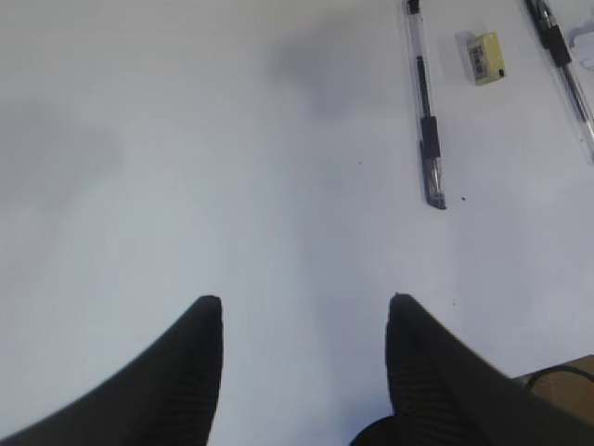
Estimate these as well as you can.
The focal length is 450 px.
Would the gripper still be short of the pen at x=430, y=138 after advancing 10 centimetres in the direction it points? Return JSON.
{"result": true}
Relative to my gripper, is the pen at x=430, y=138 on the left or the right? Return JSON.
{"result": "right"}
